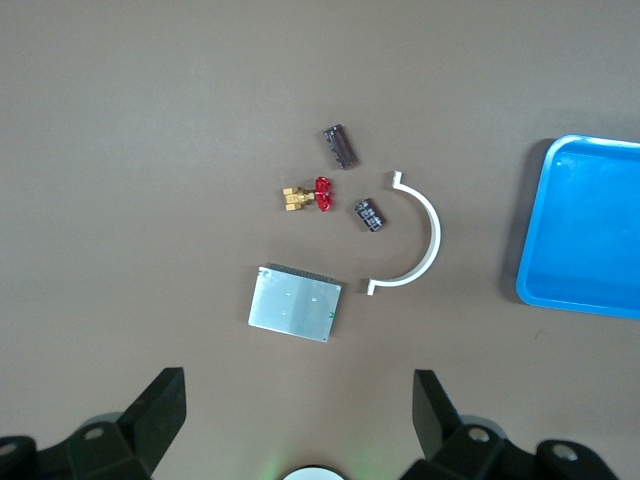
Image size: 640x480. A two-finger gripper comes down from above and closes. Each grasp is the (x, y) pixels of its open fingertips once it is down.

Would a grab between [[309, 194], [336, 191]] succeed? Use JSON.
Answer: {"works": true}

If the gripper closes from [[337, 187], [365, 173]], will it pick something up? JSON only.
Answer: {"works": false, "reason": "misses"}

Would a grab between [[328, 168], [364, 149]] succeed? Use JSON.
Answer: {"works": true}

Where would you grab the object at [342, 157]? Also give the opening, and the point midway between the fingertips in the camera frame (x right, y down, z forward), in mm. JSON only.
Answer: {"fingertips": [[327, 154], [355, 140]], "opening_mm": 48, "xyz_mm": [27, -148, 594]}

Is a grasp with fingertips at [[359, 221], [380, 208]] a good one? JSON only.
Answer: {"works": true}

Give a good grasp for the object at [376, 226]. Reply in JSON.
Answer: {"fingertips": [[355, 222], [382, 205]]}

